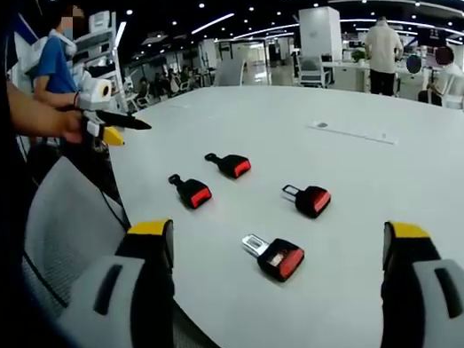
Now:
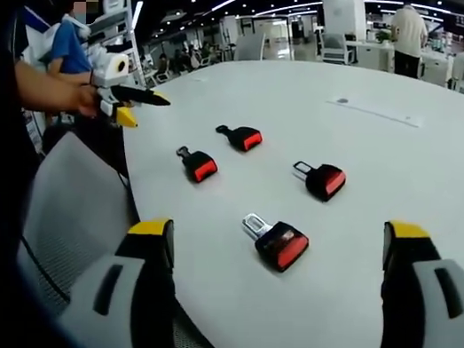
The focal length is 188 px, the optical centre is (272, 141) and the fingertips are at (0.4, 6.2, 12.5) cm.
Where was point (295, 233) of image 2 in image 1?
[292, 246]
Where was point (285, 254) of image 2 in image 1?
[285, 265]
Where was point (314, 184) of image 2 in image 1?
[303, 204]
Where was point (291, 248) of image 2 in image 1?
[289, 260]
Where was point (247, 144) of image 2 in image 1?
[237, 171]
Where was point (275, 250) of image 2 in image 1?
[275, 263]
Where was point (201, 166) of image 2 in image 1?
[197, 193]
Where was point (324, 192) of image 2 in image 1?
[312, 210]
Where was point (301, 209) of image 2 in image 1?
[292, 226]
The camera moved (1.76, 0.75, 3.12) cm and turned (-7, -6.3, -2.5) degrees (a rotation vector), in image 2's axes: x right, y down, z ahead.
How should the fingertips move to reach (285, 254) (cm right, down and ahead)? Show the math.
Match in image 1: (285, 265)
Lens distortion: too large to triangulate
Depth by eye ~ 17.4 cm
Right of the camera ~ 1.4 cm
Down from the camera ~ 12.1 cm
From the fingertips = (right, down, depth) - fingertips = (1.4, 12.1, 17.4) - (0.4, 6.2, 12.5) = (1.0, 5.9, 4.9) cm
Between the fingers? no
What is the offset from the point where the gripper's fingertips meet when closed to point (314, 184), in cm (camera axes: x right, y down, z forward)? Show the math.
Match in image 1: (303, 204)
Lens distortion: small
Corrected for the turn = (303, 204) rotated by (7, 6.3, 2.5) degrees = (321, 182)
Parallax in x = 321 - 314 = 7 px, too small to triangulate
Depth by eye ~ 26.0 cm
Right of the camera ~ 6.1 cm
Down from the camera ~ 6.2 cm
From the fingertips = (right, down, depth) - fingertips = (6.1, 6.2, 26.0) - (0.4, 6.2, 12.5) = (5.7, 0.0, 13.5) cm
Between the fingers? no
